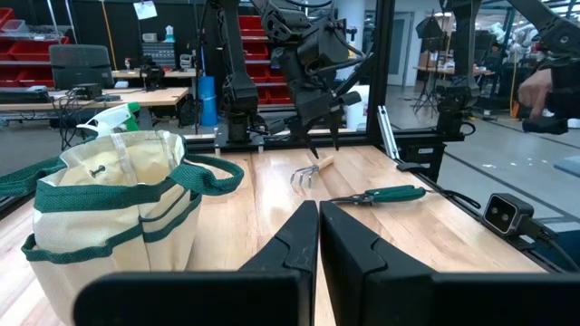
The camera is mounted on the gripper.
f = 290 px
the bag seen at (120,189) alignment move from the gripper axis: left 14.0 cm, then down 3.6 cm
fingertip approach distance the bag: 10.3 cm
